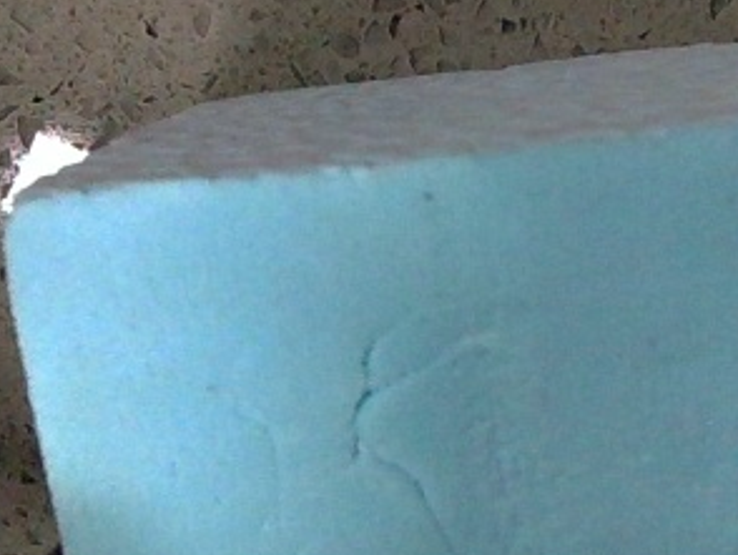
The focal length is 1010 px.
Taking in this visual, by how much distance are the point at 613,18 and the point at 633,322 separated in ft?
0.213

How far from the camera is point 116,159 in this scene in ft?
0.225

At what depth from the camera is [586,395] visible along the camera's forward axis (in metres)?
0.055

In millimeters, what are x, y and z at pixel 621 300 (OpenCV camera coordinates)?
(14, 1, 54)

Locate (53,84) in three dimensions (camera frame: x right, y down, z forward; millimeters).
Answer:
(-34, -21, 110)

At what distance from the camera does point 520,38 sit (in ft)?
0.360

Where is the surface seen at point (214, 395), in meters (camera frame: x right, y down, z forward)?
(-0.009, 0.007, 0.058)

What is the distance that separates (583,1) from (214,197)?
0.224 ft

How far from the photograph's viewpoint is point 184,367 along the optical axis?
58 millimetres

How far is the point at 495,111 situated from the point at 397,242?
0.019 metres

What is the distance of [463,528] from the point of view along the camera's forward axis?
0.188ft

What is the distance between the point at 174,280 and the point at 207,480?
0.039 ft

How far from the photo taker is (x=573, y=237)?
0.053m

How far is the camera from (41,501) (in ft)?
0.395

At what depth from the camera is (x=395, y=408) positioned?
0.184 ft

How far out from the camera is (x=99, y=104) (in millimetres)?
110

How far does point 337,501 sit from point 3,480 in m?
0.075
